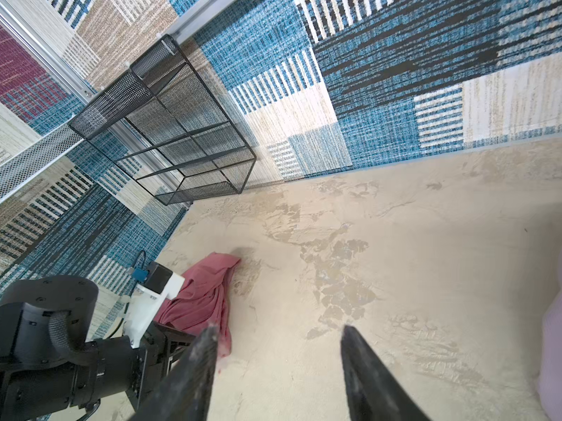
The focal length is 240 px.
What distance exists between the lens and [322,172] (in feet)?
2.012

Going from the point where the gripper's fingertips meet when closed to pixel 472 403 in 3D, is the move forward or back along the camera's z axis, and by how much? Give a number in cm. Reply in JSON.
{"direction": "forward", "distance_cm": 14.2}

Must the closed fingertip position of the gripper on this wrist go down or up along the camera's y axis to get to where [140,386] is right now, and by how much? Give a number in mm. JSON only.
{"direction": "down", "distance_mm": 135}

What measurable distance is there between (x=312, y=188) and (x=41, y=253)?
2.258 feet

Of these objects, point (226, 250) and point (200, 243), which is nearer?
point (226, 250)

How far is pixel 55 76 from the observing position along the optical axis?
2.059 ft

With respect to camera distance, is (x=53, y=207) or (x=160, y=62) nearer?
(x=160, y=62)

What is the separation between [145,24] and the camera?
0.475 meters

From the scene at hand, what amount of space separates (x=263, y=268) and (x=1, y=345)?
35.0cm

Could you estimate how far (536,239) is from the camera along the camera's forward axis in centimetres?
29.3

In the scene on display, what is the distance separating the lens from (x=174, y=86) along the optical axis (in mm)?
550

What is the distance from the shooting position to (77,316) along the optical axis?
0.727 ft

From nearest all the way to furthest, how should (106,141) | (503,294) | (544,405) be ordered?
(544,405), (503,294), (106,141)

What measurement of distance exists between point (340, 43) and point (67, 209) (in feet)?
2.491

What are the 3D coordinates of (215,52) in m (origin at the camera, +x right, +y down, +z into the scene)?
(-0.134, -0.302, 0.480)

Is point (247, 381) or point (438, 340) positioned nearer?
point (438, 340)

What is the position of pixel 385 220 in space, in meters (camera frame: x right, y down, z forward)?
(0.182, 0.016, 0.416)

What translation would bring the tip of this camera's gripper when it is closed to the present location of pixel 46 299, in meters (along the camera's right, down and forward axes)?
(-0.211, 0.026, 0.119)

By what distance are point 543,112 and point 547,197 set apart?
15.4 cm

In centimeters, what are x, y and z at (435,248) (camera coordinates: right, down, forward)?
(22.4, 5.1, 34.5)

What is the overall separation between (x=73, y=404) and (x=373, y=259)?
400 mm

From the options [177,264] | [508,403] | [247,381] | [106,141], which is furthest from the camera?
[106,141]

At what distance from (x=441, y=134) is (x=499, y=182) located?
134 mm

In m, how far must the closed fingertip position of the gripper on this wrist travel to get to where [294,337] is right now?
0.302

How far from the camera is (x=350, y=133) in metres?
0.512

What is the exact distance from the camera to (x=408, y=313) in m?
0.311

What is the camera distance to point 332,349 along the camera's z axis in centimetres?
32.8
